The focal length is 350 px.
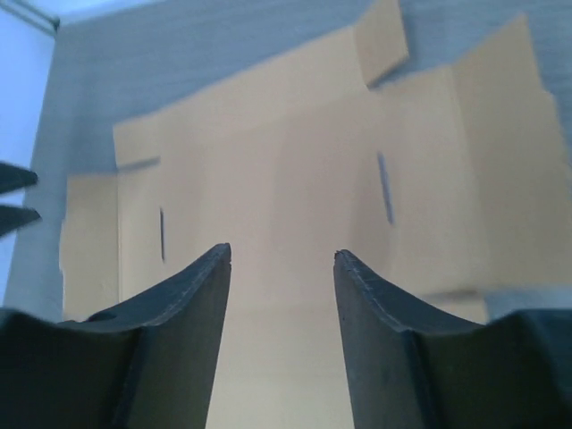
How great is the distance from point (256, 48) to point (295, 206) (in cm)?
17.8

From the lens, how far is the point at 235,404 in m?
0.326

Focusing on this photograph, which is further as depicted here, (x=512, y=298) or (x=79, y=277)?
(x=79, y=277)

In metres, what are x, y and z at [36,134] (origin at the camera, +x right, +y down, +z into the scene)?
(-0.434, -0.137, 0.598)

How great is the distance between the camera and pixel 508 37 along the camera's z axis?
10.16 inches

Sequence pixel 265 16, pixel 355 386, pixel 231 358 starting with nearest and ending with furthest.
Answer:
pixel 355 386, pixel 231 358, pixel 265 16

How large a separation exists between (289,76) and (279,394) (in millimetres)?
298

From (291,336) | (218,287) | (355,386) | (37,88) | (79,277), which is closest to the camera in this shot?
(355,386)

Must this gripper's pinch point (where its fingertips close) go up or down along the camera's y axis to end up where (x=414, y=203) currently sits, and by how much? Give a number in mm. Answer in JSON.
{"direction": "up", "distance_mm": 26}

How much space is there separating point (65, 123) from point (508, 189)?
0.579m

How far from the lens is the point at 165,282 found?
10.2cm

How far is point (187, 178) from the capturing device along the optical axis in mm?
392

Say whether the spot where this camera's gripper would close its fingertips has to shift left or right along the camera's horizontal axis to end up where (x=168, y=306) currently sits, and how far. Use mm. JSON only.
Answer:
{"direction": "left", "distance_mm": 26}

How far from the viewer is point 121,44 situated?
0.483 meters

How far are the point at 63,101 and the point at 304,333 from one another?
510mm

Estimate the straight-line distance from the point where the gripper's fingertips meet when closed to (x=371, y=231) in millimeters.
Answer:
157

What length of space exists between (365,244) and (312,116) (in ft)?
0.424

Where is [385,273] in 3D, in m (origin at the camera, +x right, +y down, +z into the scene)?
(0.078, 0.047, 0.279)

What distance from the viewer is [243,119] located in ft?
1.199

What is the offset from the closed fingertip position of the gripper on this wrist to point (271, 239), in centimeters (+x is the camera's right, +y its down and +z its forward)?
(-1.2, 0.6, 18.2)

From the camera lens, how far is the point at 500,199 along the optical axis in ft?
0.813

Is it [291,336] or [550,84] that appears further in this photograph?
[291,336]

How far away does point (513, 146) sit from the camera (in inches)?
9.77

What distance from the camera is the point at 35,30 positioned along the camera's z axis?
597 mm

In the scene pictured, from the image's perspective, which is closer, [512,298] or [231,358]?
[512,298]

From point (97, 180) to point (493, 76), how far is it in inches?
18.28

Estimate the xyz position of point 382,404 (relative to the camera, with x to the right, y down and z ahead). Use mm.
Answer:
(21, 41, 75)
